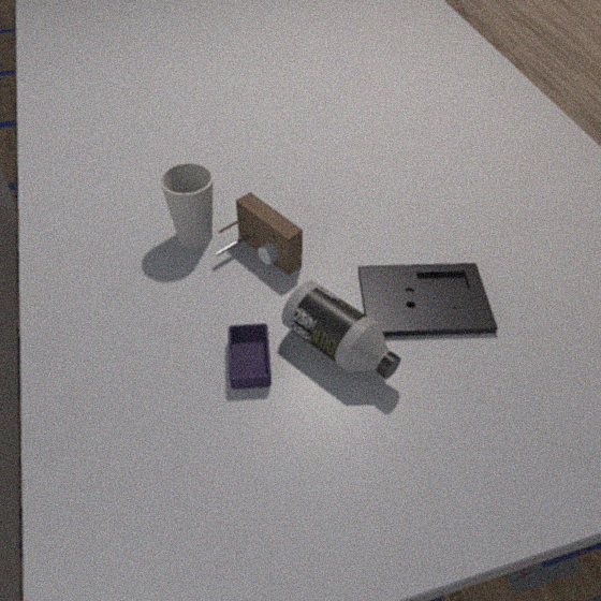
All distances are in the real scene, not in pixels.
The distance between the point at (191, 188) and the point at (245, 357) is 26.7 centimeters.
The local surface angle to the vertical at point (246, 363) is 90 deg.
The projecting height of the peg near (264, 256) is 1.5 centimeters.
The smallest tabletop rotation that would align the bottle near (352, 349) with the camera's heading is 49 deg.
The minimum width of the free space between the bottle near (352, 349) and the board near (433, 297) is 1.2 centimeters.
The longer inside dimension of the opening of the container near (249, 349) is 7.3 centimeters.
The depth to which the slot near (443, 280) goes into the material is 0.9 centimeters.
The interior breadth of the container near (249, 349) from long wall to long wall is 4.3 centimeters.
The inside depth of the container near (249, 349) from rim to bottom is 1.9 centimeters.
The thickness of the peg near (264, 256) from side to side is 2.6 centimeters.
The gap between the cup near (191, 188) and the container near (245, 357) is 16.6 centimeters.
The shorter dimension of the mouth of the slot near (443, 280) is 3.3 centimeters.
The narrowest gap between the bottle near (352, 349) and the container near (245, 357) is 1.8 centimeters.
